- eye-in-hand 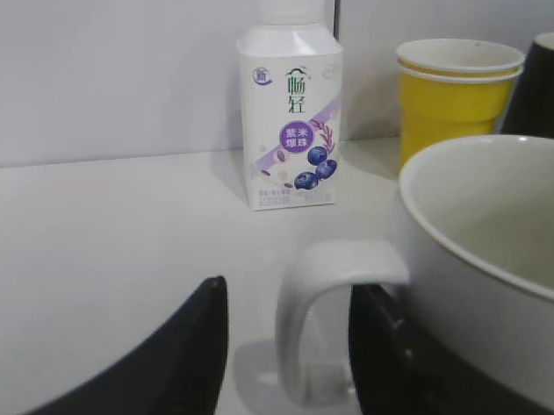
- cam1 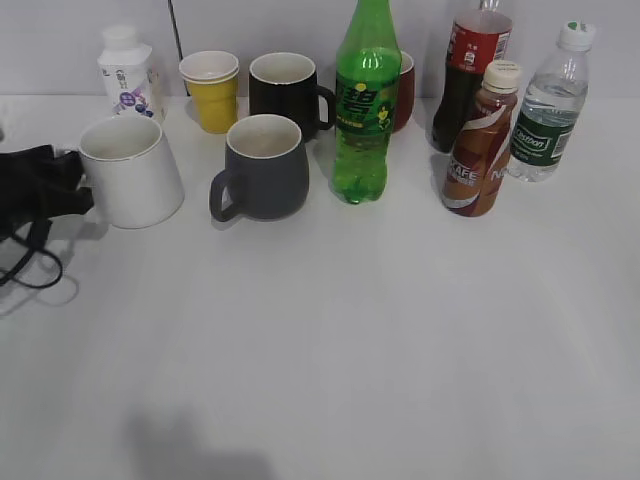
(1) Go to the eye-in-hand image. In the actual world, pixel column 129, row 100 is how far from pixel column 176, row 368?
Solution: 27.1cm
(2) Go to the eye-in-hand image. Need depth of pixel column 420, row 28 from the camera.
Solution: 32.4cm
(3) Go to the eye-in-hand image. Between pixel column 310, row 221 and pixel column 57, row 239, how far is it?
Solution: 14.1cm
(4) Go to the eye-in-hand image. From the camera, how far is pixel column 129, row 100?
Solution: 31.0cm
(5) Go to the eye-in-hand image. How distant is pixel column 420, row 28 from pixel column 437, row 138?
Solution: 11.4cm
